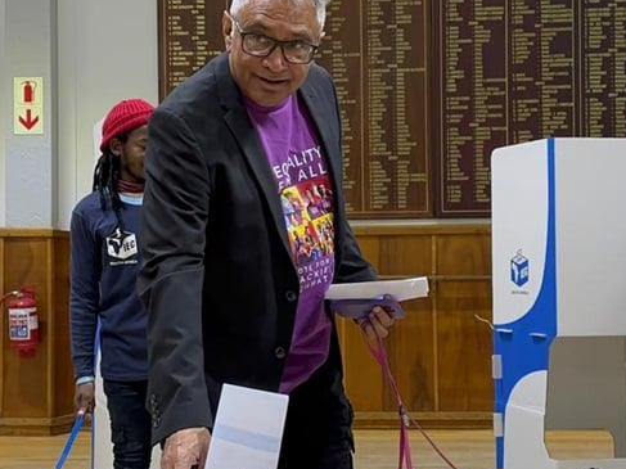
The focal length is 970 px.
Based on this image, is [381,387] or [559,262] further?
[381,387]

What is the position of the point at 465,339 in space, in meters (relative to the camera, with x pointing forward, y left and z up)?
(6.00, -0.94, -0.65)

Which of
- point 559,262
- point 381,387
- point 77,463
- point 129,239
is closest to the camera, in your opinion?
point 129,239

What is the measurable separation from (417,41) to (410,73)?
0.21 metres

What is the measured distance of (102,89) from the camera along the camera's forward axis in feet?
20.5

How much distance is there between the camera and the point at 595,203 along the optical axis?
3546 millimetres

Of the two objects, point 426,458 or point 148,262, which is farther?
point 426,458

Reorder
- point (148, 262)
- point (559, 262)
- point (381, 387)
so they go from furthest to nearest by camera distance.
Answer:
1. point (381, 387)
2. point (559, 262)
3. point (148, 262)

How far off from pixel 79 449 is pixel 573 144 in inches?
131

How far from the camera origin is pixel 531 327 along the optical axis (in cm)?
365

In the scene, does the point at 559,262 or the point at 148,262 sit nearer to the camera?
the point at 148,262

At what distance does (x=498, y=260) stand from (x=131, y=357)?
6.55ft

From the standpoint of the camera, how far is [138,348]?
2.43 m

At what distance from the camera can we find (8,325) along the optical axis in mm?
5821

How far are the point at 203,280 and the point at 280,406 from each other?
37 centimetres

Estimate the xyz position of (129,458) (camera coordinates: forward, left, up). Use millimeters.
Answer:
(2391, 456, -554)

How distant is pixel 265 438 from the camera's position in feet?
3.84

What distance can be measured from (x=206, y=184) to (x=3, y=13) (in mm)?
5304

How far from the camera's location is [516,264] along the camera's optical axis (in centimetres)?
379

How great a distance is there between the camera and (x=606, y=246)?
139 inches

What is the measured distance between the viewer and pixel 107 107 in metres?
6.28

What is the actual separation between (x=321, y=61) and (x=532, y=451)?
325 cm

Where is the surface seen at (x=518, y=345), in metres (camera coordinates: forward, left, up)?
(3.77, -0.79, -0.43)
